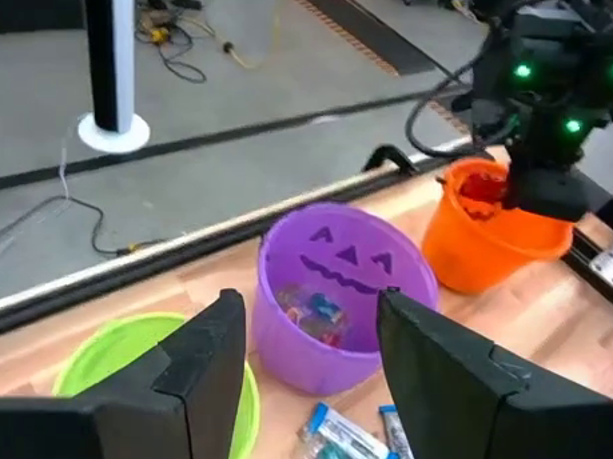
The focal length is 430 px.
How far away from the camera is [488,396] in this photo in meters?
0.062

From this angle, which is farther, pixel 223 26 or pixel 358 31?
pixel 358 31

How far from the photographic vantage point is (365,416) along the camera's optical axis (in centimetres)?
46.4

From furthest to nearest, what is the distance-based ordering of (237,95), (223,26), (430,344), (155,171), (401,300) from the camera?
(223,26)
(237,95)
(155,171)
(401,300)
(430,344)

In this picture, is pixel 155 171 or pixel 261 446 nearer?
pixel 261 446

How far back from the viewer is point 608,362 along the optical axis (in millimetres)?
617

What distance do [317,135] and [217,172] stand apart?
0.641 meters

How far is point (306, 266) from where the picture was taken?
0.519 metres

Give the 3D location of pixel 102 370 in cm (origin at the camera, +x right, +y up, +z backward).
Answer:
(-17.0, -11.7, -34.5)

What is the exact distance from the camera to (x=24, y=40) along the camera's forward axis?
2.138 meters

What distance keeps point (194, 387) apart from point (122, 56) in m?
1.832

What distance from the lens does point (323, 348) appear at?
351 mm

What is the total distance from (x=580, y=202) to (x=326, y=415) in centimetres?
31.9

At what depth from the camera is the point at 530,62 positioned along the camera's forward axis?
0.379 m

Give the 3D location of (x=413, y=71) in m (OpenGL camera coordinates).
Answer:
(0.738, 1.103, -3.080)

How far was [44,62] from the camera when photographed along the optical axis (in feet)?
6.789

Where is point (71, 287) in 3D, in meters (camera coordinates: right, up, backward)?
(-0.255, -0.063, -0.449)

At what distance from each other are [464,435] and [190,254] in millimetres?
484

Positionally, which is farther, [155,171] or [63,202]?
[155,171]

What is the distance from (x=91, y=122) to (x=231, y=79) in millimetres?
864

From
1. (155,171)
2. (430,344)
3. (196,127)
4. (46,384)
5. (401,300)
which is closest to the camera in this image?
(430,344)

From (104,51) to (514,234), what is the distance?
5.104ft

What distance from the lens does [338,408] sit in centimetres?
46.1
